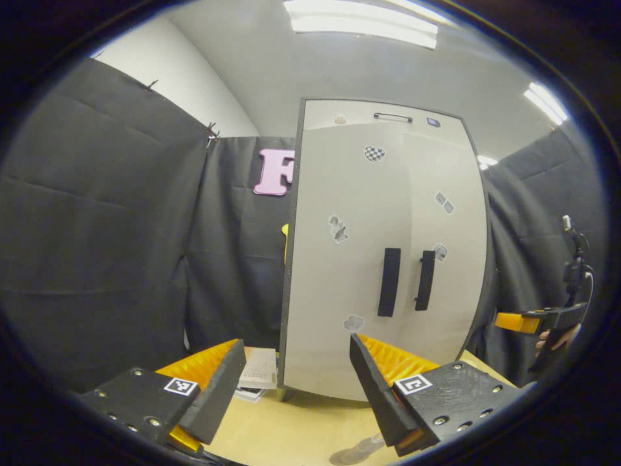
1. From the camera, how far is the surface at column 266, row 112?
~243.9 centimetres
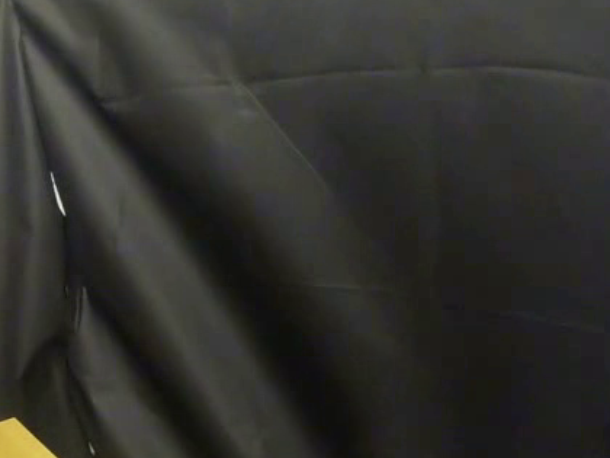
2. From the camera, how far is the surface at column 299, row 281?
~70.2 centimetres
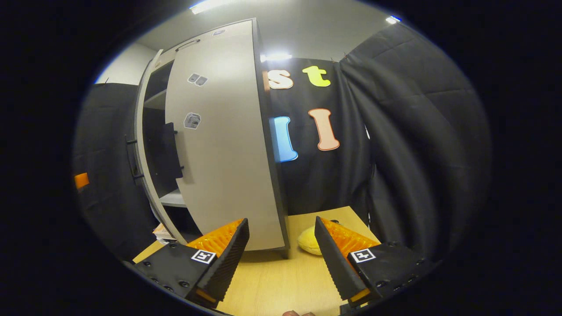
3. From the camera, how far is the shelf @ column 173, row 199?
~43.9 centimetres
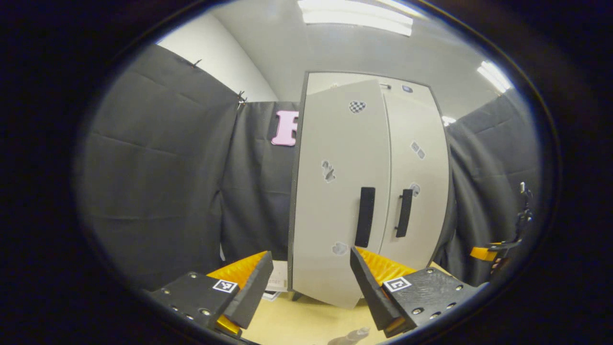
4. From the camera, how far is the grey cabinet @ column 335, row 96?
~42.6 centimetres
